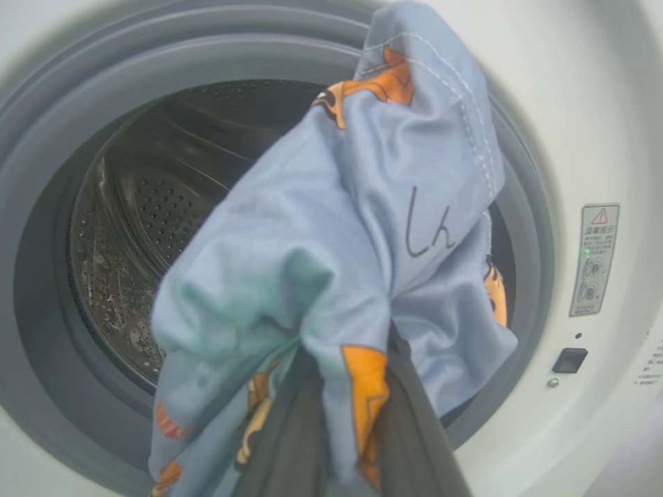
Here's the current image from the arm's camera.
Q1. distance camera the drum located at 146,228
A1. 53 centimetres.

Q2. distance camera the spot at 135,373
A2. 28 centimetres.

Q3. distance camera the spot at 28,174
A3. 15 centimetres.

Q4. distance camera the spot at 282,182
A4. 9 centimetres.

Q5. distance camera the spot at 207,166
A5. 50 centimetres.

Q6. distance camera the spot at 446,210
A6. 9 centimetres.

